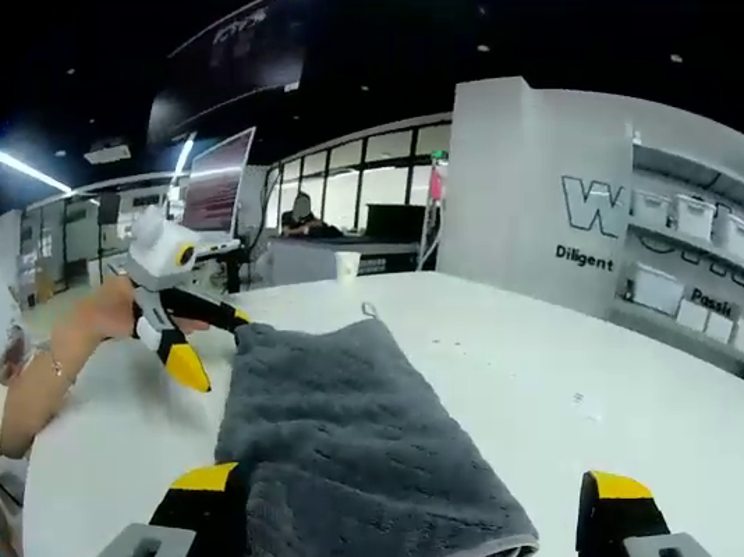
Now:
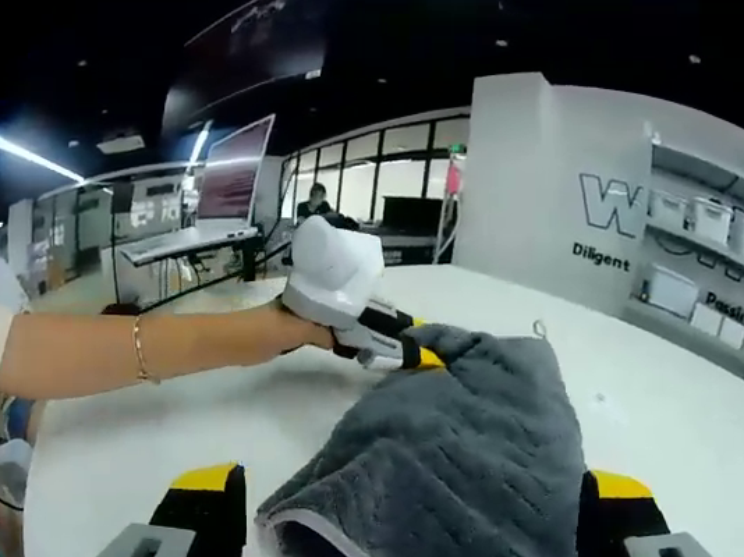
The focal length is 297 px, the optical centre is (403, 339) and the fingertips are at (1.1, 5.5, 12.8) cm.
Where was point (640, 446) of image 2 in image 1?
[619, 443]
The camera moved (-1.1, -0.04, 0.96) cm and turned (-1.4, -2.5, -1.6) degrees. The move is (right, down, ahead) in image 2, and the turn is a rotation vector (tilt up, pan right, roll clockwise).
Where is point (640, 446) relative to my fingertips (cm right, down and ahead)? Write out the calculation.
In image 1: (619, 443)
Lens distortion: too large to triangulate
Depth by eye ≈ 22.6 cm
Right of the camera ≈ 25.4 cm
Down from the camera ≈ 11.5 cm
Offset = (right, down, depth) - fingertips = (25.4, 11.5, 22.6) - (1.1, 5.5, 12.8) = (24.3, 6.0, 9.8) cm
If I closed now, would that point be between the fingertips? no
